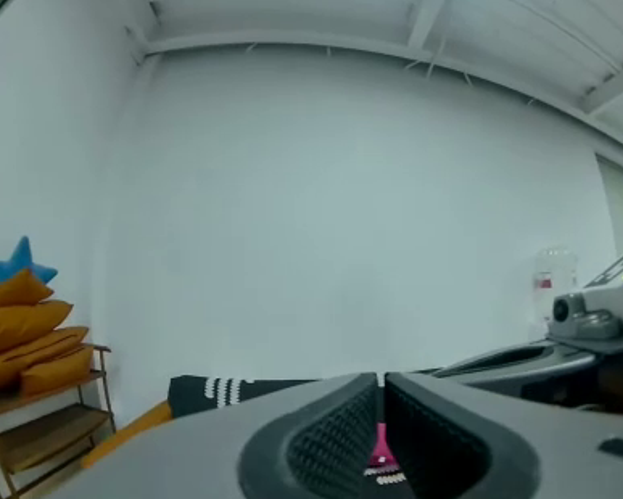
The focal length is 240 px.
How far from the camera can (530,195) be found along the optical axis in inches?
50.00

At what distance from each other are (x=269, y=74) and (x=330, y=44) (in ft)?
1.542

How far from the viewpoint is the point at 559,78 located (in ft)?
3.736

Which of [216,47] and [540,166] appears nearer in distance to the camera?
[540,166]

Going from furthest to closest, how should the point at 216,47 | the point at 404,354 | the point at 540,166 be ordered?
the point at 216,47
the point at 540,166
the point at 404,354

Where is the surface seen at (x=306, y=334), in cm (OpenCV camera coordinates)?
(-3.4, 42.1, 120.0)

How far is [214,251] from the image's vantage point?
1292mm

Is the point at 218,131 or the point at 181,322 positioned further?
the point at 218,131

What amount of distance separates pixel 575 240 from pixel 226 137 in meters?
2.627

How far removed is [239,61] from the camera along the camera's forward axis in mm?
1531

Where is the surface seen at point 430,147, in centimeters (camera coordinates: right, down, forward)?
(73.8, -67.2, 135.8)

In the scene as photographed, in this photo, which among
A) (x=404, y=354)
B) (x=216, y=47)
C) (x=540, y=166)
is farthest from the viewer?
(x=216, y=47)

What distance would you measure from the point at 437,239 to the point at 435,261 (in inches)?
5.30

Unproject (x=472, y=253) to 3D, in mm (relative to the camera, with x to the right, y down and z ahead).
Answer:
(944, 26, 1229)

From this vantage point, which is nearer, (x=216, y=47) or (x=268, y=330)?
(x=268, y=330)

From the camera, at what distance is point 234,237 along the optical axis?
4.266 ft

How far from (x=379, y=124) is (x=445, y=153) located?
18.66 inches

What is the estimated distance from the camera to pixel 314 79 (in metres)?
1.475

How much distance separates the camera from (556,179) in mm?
1280

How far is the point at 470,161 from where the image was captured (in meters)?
1.333

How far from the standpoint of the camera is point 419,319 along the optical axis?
3.883 ft

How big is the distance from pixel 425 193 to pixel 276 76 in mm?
1281

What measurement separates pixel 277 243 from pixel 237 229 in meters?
0.230
